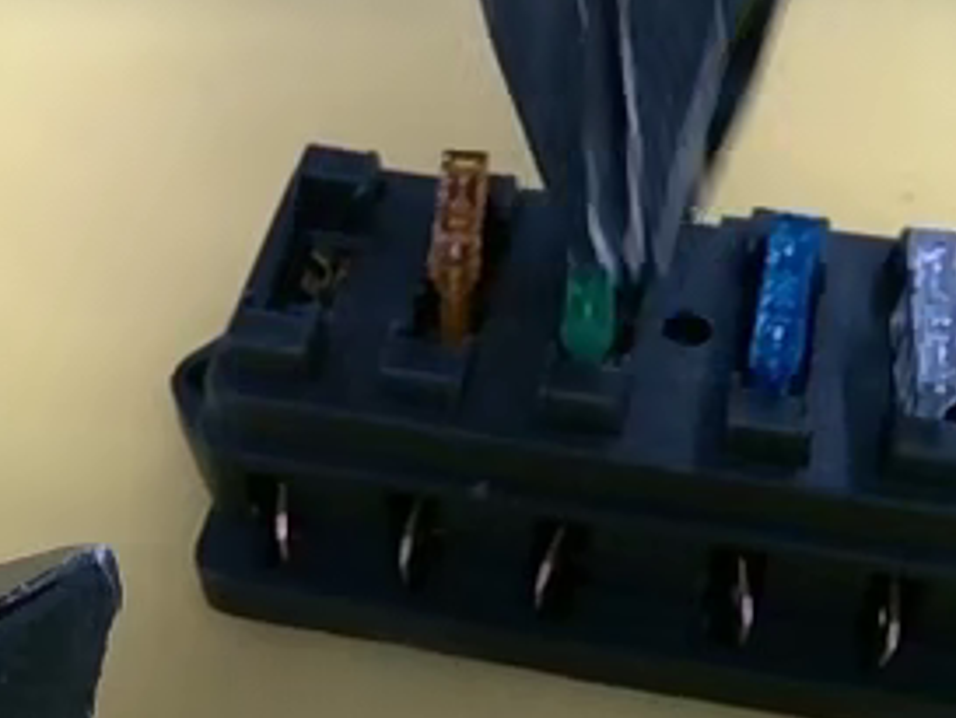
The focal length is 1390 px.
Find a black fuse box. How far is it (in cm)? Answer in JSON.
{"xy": [660, 523], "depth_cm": 13.3}
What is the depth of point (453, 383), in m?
0.132
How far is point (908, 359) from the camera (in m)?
0.130
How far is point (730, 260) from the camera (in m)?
0.143
